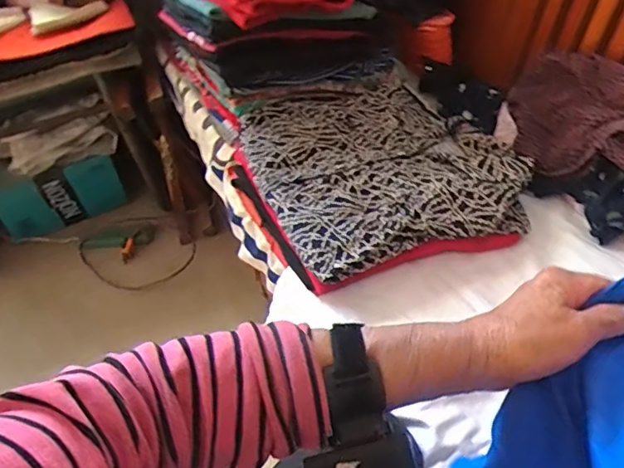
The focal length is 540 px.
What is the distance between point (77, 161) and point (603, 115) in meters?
1.08

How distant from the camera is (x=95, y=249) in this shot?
4.107 ft

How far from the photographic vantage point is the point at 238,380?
31.9 cm

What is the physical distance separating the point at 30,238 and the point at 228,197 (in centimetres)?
72.8

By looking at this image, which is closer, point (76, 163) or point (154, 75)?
point (154, 75)

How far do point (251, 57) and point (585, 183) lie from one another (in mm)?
472

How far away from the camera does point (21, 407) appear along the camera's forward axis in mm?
271

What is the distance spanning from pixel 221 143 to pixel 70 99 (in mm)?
586

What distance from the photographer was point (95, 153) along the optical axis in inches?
50.26

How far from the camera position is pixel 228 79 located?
75.3cm

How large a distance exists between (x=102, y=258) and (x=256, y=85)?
66.1cm

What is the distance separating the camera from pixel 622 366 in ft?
1.14

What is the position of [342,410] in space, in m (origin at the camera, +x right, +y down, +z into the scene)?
(0.019, 0.109, 0.333)

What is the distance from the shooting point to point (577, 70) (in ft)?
2.39

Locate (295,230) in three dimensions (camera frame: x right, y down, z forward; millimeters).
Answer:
(-19, -4, 640)

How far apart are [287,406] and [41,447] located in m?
0.14

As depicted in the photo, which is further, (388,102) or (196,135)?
(196,135)

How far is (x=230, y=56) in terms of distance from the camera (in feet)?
2.36

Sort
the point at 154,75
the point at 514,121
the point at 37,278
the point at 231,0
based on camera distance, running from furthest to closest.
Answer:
1. the point at 37,278
2. the point at 154,75
3. the point at 514,121
4. the point at 231,0

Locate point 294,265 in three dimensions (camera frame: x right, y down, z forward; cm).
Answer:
(-2.2, 3.9, 65.4)

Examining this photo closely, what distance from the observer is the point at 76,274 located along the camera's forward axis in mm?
1224

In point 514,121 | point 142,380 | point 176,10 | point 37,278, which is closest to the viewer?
point 142,380

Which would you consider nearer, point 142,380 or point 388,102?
point 142,380
